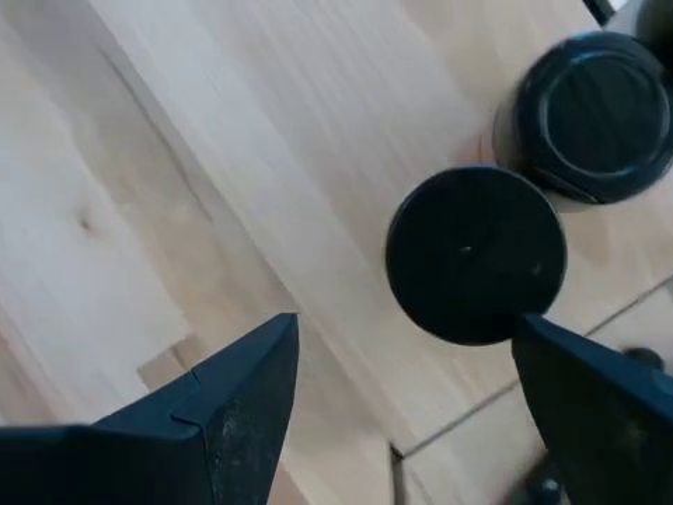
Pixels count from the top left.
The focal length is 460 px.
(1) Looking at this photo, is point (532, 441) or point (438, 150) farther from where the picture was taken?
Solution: point (532, 441)
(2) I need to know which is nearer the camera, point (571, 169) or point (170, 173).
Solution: point (571, 169)
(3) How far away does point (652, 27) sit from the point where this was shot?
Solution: 5 in
